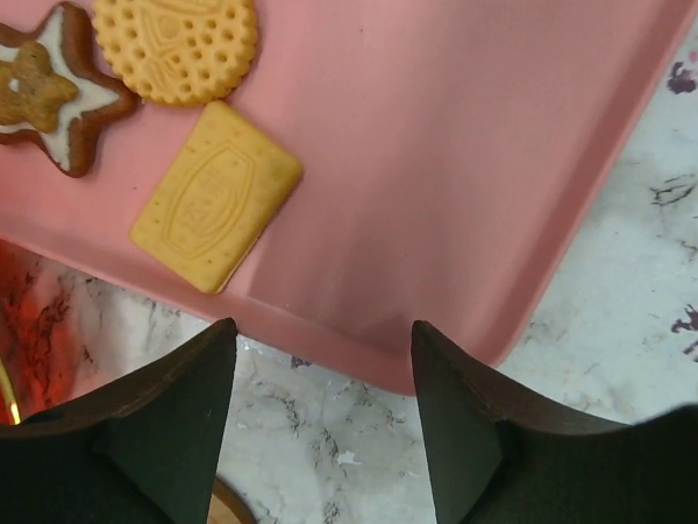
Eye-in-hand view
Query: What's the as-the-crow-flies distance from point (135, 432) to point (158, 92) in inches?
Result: The distance separating point (135, 432) and point (158, 92) is roughly 4 inches.
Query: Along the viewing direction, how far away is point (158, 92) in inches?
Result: From where the picture was taken, point (158, 92) is about 5 inches away.
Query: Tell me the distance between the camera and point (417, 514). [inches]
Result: As far as I can tell, point (417, 514) is 7 inches from the camera.
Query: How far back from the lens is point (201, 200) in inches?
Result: Seen from the camera, point (201, 200) lies at a depth of 6 inches.
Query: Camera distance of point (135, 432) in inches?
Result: Looking through the camera, point (135, 432) is about 3 inches away.
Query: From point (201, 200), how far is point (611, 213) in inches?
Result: distance from point (201, 200) to point (611, 213) is roughly 5 inches
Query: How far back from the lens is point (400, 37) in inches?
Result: The camera is separated from point (400, 37) by 5 inches.
